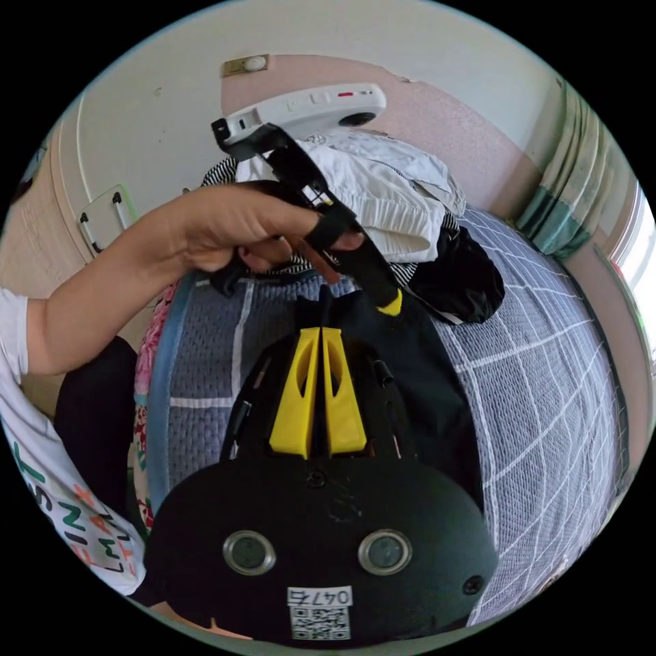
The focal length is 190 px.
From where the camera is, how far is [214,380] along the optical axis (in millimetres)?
208

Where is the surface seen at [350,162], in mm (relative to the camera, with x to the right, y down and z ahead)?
(41, -335, 292)

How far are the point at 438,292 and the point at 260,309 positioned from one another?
0.284 meters

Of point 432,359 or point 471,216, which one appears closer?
point 432,359

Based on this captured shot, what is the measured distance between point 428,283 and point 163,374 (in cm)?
43.0

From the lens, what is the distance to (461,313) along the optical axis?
0.913 ft

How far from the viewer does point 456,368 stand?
0.836 ft

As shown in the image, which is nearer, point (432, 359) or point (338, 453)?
point (338, 453)

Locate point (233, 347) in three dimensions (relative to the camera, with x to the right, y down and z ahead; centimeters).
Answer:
(-12.5, 1.9, 23.2)

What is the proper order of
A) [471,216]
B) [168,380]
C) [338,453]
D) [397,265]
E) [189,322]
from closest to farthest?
[338,453], [168,380], [189,322], [397,265], [471,216]

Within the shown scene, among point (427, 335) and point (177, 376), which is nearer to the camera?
point (177, 376)

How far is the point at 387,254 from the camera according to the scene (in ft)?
0.867

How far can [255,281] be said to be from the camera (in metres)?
0.294

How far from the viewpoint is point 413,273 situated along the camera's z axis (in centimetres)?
30.3

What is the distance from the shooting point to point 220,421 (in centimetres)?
18.6

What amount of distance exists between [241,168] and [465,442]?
495 mm

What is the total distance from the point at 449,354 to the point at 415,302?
0.103 meters

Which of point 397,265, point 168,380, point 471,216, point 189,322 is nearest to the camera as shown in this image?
point 168,380

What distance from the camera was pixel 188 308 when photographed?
0.826ft

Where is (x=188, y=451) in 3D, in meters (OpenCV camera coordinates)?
(-0.163, 0.137, 0.162)

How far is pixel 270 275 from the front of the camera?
29.4 cm

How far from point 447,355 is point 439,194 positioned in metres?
0.575
